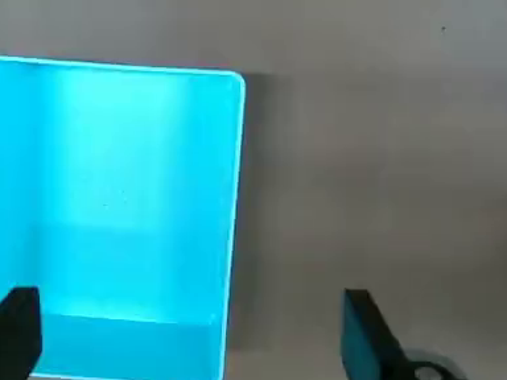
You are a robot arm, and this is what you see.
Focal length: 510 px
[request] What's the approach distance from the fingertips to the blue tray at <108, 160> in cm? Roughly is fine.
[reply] About 42 centimetres.
